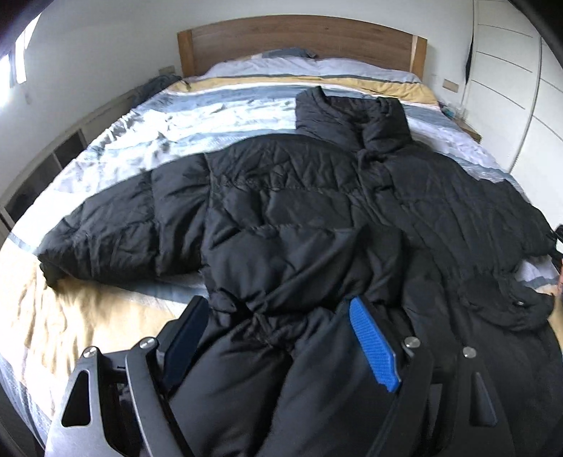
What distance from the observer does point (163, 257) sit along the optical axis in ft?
0.743

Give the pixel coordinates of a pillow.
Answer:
(283,55)

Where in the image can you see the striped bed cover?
(139, 140)

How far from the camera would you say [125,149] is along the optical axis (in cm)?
53.3

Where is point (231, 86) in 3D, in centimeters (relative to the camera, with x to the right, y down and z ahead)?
(-26.5, -76.7, 99.5)

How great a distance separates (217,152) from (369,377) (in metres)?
0.374

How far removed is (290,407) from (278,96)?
0.939m

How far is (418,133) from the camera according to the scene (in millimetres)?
574

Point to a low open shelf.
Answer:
(50, 165)

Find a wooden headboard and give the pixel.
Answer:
(301, 40)

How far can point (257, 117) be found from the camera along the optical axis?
0.605 metres

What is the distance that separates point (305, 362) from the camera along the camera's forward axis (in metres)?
0.135

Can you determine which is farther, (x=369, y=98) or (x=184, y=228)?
(x=369, y=98)

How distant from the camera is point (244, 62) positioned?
3.681 ft

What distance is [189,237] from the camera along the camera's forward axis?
0.239m

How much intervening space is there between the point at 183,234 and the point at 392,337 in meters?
0.234

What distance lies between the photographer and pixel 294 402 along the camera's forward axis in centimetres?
11.4

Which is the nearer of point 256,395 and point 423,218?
point 256,395

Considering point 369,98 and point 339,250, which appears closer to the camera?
point 339,250

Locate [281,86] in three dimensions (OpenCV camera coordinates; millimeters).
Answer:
(3, -707, 935)

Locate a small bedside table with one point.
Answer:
(466, 126)

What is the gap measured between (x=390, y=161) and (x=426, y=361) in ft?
1.230

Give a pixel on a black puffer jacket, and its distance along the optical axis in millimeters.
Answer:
[301, 212], 262 millimeters
